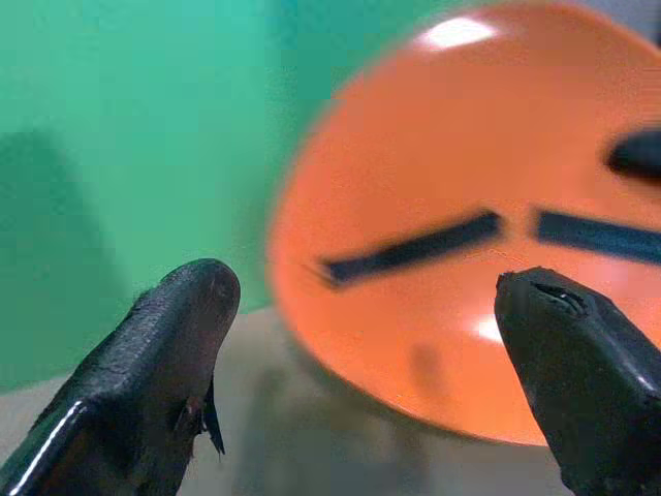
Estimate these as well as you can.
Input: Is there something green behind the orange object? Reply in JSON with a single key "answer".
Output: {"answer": "yes"}
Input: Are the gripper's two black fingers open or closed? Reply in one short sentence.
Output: The two black fingers are open, with a gap between them.
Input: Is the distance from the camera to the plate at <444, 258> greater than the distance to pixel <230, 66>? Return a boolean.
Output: false
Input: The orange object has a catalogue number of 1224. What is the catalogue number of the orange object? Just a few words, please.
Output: Catalogue number 1224
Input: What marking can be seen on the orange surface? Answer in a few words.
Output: Dark, straight strips
